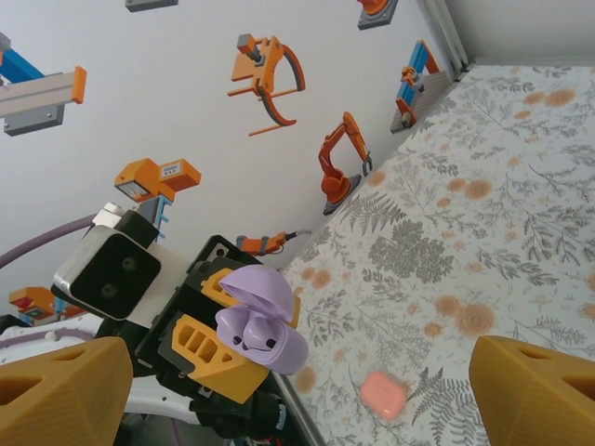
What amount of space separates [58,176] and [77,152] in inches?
1.97

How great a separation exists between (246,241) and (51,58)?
45.8cm

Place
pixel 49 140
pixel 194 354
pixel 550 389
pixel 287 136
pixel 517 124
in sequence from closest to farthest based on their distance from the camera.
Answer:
pixel 550 389 < pixel 194 354 < pixel 49 140 < pixel 517 124 < pixel 287 136

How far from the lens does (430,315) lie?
1.656ft

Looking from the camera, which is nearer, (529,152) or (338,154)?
(529,152)

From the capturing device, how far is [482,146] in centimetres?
63.1

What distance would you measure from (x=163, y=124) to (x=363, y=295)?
449mm

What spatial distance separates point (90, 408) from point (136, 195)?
63.8 centimetres

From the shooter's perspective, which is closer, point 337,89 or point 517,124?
point 517,124

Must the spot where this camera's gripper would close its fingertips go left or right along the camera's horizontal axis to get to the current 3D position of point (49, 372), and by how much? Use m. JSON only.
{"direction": "left", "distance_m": 0.050}

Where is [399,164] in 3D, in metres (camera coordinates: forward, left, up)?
(0.740, -0.204, 0.116)

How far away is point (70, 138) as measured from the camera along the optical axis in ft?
1.915

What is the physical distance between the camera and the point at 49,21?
1.706 ft

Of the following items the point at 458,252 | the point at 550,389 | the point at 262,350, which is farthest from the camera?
the point at 458,252

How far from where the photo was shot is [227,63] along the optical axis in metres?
0.644

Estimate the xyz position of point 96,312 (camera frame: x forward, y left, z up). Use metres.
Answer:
(0.208, 0.116, -0.052)

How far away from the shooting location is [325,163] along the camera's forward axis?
806mm

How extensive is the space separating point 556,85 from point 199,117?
61.4 centimetres

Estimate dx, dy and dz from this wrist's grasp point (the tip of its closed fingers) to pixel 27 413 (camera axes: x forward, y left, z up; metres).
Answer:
(-0.032, 0.046, 0.002)

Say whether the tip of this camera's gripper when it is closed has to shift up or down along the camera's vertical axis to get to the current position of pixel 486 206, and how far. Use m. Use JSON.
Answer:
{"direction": "up", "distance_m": 0.058}

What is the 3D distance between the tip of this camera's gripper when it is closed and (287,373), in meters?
0.079

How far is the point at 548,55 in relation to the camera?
26.74 inches

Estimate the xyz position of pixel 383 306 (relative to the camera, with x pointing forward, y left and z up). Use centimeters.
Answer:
(56.1, -13.0, -12.9)

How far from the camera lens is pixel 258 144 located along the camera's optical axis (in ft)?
2.376

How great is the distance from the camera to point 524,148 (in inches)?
22.56

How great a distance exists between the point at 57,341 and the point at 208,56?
48.9 cm
